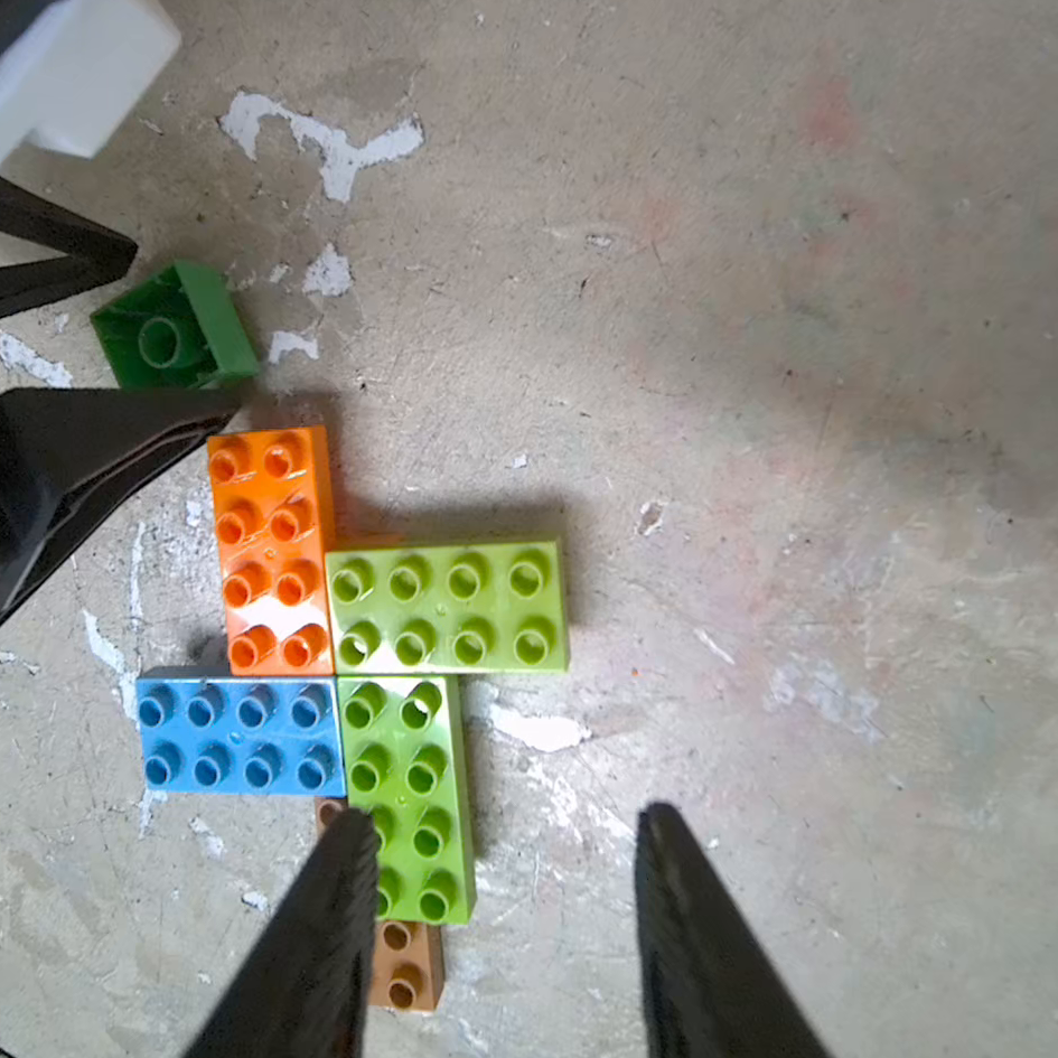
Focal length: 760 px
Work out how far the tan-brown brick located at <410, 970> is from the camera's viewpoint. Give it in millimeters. 215 mm
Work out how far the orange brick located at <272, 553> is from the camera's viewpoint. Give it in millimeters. 208 mm
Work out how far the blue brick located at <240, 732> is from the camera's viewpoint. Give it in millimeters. 215 mm
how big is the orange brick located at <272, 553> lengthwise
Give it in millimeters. 62 mm
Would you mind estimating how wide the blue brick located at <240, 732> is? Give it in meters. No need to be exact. 0.03 m
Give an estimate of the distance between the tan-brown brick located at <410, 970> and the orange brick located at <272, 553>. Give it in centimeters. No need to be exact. 12 cm
